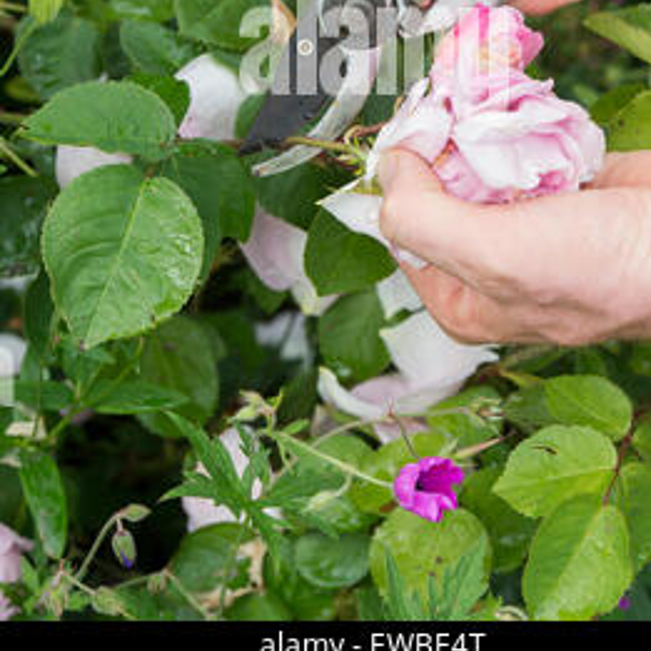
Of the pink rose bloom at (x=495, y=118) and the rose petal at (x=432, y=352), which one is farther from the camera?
the rose petal
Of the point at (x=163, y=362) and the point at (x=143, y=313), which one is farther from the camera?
the point at (x=163, y=362)
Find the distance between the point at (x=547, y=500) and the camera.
63.8 centimetres
